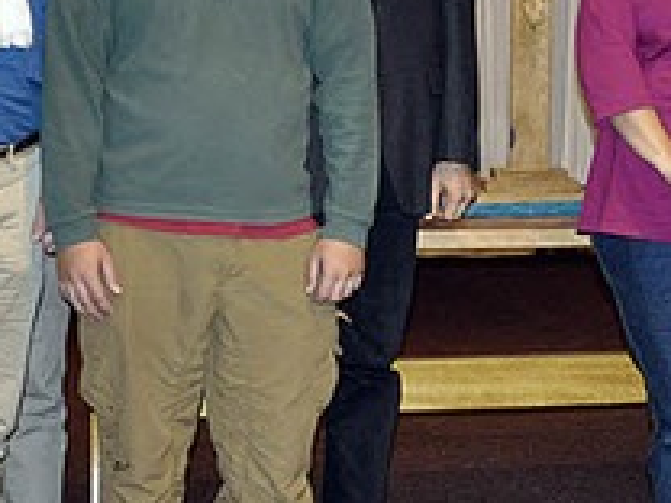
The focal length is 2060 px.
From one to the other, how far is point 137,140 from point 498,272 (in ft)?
18.0

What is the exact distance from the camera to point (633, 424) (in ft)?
18.1

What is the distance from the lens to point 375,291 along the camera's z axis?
11.7ft

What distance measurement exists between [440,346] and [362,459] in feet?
10.3

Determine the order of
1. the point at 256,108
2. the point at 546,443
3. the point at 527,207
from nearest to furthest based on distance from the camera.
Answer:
the point at 256,108 < the point at 527,207 < the point at 546,443

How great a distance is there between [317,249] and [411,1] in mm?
585

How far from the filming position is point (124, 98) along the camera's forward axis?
9.88 ft

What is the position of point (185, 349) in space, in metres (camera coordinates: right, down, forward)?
(-0.22, 0.14, 3.09)

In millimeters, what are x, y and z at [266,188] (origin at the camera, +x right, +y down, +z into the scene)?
(-100, -92, 3042)

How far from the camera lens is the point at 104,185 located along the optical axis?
3.05m

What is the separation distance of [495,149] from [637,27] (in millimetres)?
3396

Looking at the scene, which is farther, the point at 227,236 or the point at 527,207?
the point at 527,207

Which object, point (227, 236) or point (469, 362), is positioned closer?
point (227, 236)

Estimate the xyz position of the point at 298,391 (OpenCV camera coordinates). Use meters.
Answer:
(-0.05, 0.21, 3.15)

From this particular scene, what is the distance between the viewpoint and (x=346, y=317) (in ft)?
11.8

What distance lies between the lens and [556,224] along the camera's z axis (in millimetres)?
4234

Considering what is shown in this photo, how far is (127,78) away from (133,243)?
0.24m

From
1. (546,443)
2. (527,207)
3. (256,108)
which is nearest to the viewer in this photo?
(256,108)

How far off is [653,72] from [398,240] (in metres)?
0.63

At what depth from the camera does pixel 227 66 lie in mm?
3003

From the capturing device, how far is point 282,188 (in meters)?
3.06

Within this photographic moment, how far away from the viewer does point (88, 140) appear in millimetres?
3004
